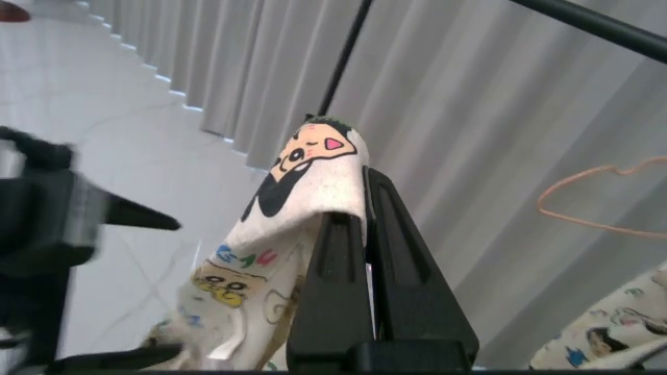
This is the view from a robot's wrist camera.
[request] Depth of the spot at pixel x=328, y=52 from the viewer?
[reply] 141.0 cm
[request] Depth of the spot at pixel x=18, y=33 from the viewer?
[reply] 202.6 cm
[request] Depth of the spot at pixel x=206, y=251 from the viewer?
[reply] 127.5 cm
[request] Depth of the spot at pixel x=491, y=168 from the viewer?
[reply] 111.6 cm
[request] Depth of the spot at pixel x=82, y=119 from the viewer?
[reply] 162.4 cm
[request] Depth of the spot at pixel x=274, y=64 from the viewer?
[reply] 155.1 cm
